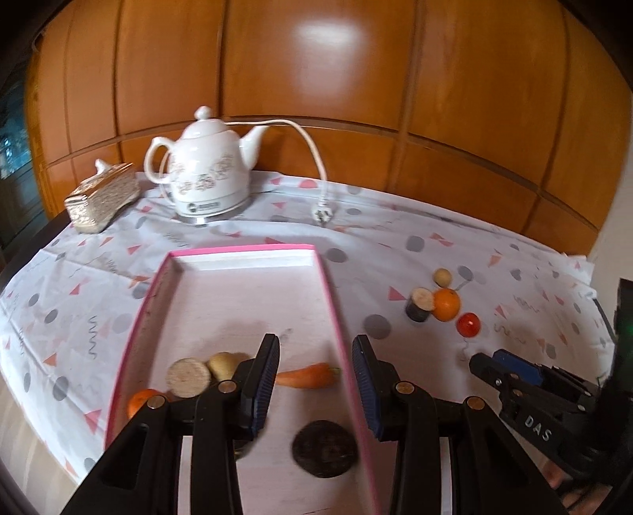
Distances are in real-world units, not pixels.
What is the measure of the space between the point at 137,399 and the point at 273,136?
1.603ft

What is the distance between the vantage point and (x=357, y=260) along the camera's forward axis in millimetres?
320

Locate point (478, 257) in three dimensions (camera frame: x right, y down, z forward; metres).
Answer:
(0.283, -0.032, 0.347)

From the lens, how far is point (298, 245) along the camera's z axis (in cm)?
29.0

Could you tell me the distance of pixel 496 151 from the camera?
35.2 centimetres

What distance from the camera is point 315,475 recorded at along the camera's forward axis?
11.7 centimetres

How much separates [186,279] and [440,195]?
1.636 ft

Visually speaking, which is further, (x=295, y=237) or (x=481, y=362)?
(x=295, y=237)

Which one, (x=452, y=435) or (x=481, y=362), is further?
(x=481, y=362)

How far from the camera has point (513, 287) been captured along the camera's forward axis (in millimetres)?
325

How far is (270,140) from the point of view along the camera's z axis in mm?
442

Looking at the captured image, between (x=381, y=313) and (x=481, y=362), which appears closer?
(x=481, y=362)

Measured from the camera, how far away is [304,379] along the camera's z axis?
0.175 m

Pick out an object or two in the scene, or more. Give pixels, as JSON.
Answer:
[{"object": "pink tray", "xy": [336, 313]}]

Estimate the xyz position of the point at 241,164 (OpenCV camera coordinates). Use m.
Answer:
(-0.120, -0.185, 0.363)

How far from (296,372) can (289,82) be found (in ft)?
1.578

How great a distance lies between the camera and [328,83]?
1.150 feet

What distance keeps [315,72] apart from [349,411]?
516 mm
